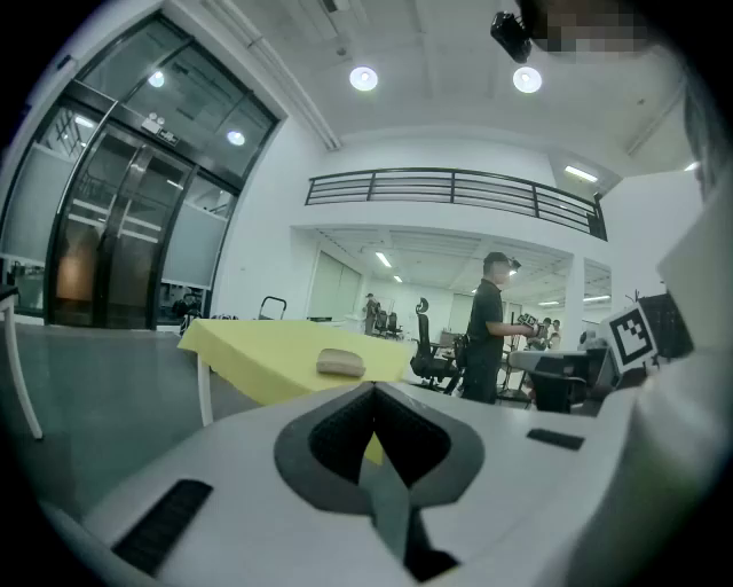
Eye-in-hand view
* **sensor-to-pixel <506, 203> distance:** 7.3 ft
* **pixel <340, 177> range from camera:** 11.0 ft
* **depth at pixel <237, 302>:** 8.6 ft
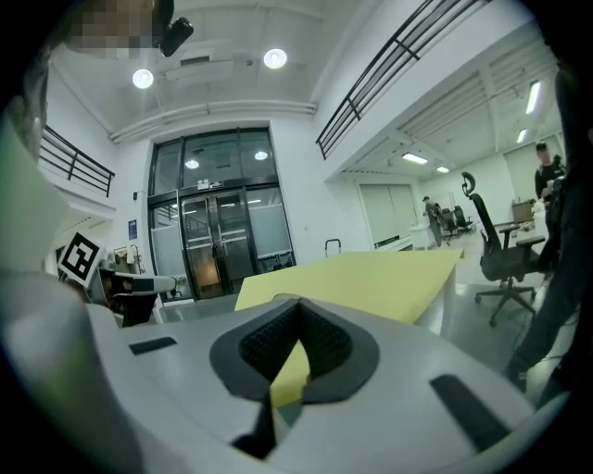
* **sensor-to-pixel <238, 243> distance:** 10.3 ft
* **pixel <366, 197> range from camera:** 13.4 ft
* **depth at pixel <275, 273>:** 3.4 ft
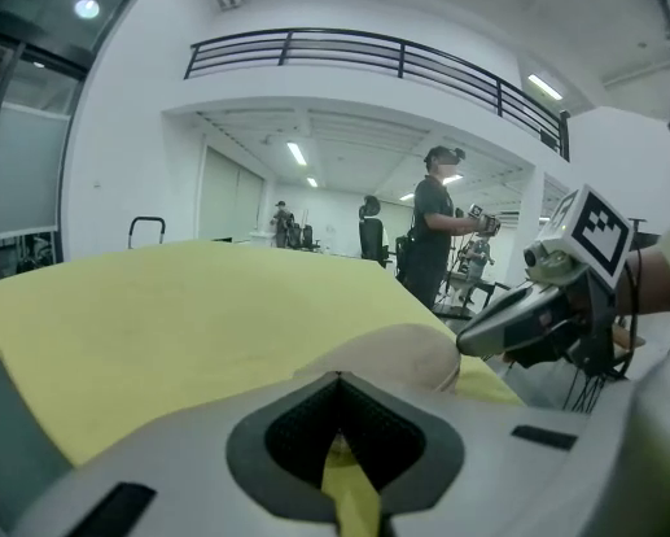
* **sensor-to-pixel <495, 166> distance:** 8.6 ft
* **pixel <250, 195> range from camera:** 17.3 ft
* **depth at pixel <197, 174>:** 9.6 ft
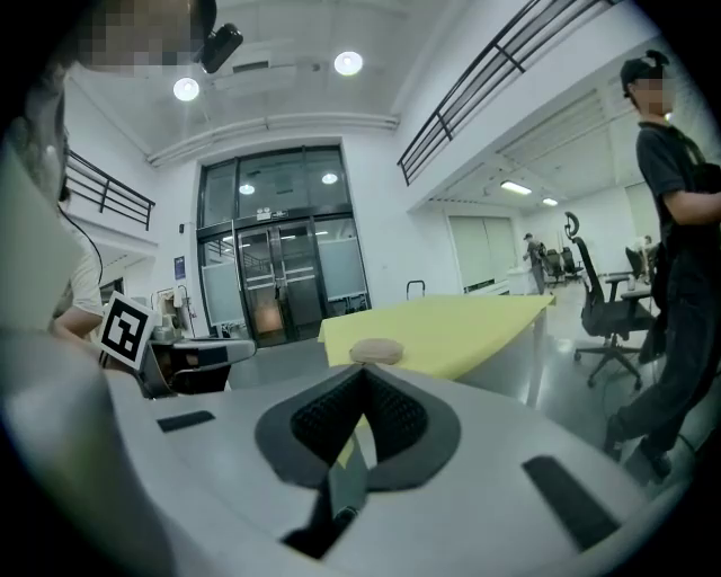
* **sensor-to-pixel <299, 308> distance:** 10.9 ft
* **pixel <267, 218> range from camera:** 10.4 ft
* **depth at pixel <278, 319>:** 10.6 ft
